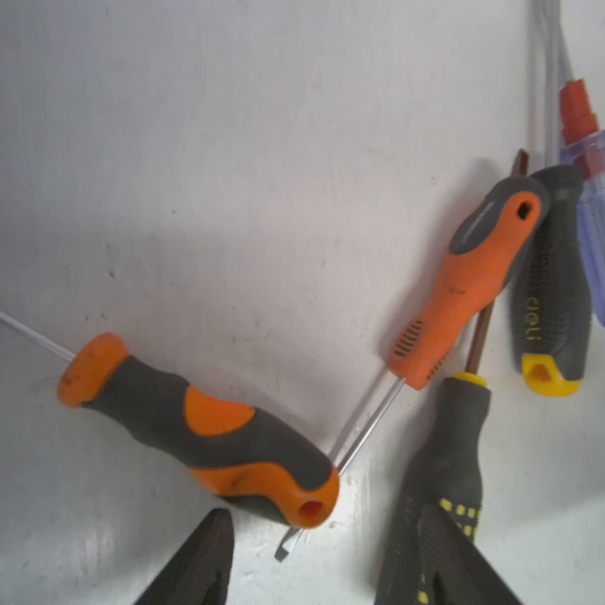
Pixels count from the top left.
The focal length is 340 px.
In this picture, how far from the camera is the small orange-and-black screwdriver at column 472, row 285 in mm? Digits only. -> 124
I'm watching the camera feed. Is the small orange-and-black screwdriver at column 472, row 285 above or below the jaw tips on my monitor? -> above
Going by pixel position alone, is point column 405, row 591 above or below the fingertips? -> below
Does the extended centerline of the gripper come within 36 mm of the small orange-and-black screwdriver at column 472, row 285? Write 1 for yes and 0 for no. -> 0
